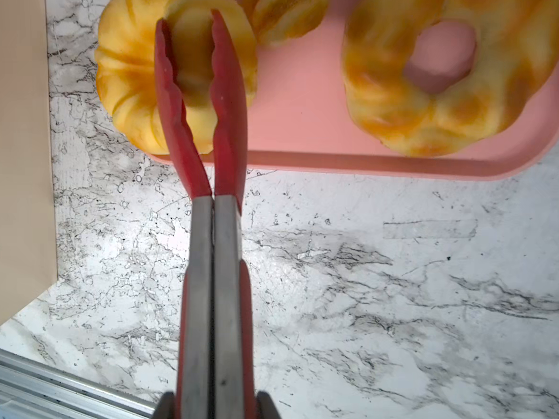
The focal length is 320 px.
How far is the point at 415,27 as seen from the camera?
0.195 meters

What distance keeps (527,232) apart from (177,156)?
24.2 centimetres

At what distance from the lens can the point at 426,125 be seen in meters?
0.205

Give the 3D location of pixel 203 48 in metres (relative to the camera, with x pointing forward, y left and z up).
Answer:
(0.133, 0.033, 0.063)

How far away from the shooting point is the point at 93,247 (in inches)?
10.47

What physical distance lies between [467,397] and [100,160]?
1.153ft

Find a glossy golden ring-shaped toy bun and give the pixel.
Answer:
(129, 78)

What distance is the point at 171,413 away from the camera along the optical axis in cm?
7.6

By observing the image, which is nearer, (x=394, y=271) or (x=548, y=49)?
(x=548, y=49)

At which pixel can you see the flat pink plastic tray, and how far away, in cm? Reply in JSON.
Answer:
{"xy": [308, 147], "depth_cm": 23.3}

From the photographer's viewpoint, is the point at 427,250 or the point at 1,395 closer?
the point at 427,250

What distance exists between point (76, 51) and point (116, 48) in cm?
10.5

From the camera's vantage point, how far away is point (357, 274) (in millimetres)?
261

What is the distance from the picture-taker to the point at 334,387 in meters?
0.293

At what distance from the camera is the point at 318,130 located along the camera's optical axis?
0.230m

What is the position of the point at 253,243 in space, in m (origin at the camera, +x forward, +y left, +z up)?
(0.258, 0.023, -0.026)

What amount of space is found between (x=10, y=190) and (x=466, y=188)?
12.55 inches

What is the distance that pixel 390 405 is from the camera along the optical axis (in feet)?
0.966

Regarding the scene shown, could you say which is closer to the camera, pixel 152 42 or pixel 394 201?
pixel 152 42
